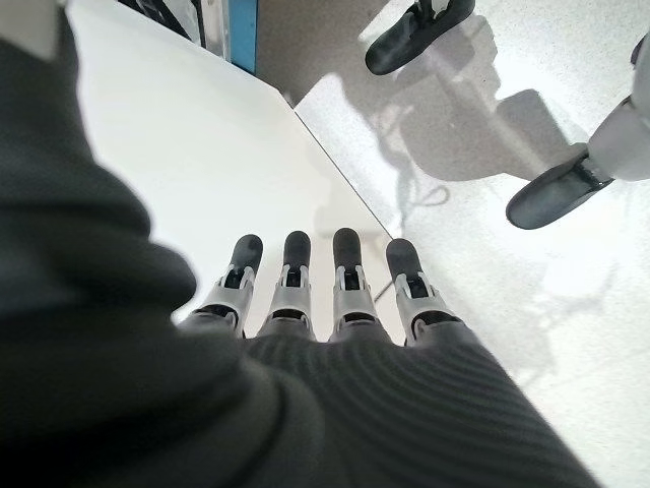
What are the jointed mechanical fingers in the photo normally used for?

Gripping and handling objects

Camera-to-pixel (440, 331) range? In millimeters, please. No need to be exact.

around 83 mm

Can you tell me whether pixel (178, 127) or the pale floor at (508, 122) is closer to the camera?

pixel (178, 127)

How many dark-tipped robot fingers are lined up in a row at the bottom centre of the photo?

Four

distance pixel (577, 363) and pixel (562, 352)
In millimeters, please. No need to be exact.

around 23 mm

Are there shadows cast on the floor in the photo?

Yes, there are dark shadows on the floor.

